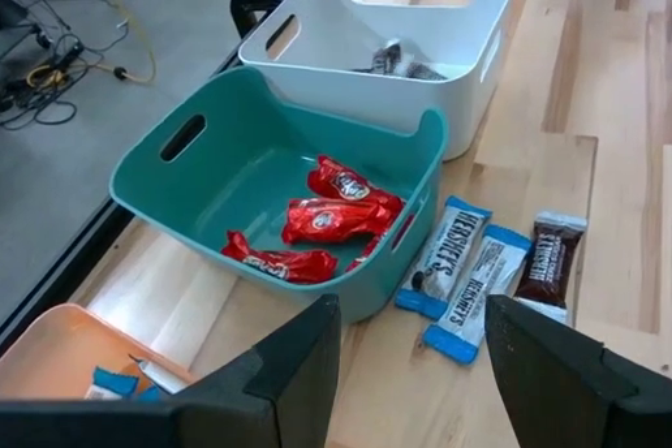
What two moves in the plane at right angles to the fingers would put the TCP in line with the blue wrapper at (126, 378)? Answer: Left by 162 millimeters / down by 111 millimeters
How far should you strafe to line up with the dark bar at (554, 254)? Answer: Right by 100 millimeters
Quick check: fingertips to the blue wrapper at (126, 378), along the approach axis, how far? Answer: Approx. 112 millimeters
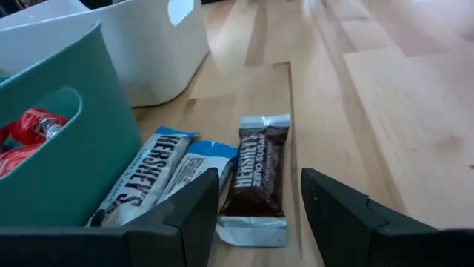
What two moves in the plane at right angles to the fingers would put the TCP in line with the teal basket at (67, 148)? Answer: Left by 87 millimeters / up by 14 millimeters
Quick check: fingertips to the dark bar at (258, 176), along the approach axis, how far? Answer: Approx. 7 millimeters
